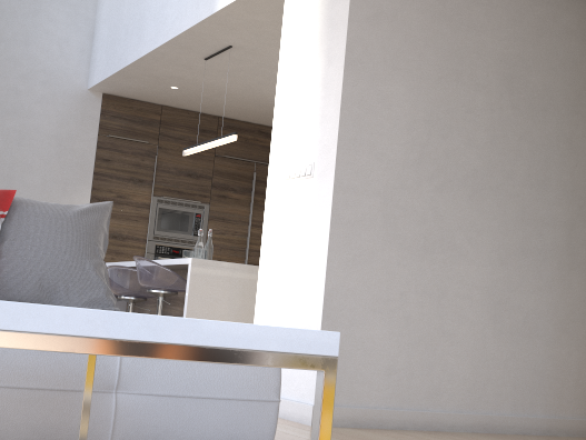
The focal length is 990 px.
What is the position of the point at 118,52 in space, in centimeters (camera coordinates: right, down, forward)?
(-150, -144, 848)

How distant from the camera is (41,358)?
2572mm

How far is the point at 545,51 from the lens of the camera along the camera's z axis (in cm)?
555

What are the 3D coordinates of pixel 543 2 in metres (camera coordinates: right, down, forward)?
(1.42, -1.23, 5.56)

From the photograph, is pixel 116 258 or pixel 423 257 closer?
pixel 423 257

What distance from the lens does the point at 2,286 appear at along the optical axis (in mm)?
3198

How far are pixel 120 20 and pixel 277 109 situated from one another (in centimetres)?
352

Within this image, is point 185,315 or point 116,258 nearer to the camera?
point 185,315

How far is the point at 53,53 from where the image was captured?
9.10 metres

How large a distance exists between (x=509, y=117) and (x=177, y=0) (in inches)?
118

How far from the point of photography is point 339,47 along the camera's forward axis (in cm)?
498

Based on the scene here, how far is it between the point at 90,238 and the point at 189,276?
9.70 feet

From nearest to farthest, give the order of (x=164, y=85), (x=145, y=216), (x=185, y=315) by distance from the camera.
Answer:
(x=185, y=315) → (x=164, y=85) → (x=145, y=216)

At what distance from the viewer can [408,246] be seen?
5.04 metres

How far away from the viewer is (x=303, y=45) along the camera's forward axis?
536cm

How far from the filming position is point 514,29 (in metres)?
5.45

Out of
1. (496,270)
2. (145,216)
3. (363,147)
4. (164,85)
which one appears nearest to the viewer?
(363,147)

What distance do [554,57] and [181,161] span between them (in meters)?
4.82

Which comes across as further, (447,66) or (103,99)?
(103,99)

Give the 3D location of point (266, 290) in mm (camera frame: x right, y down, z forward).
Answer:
(-145, 383, 5351)

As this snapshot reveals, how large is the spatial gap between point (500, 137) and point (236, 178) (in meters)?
4.85

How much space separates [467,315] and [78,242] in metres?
2.50

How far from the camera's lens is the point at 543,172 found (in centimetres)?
550
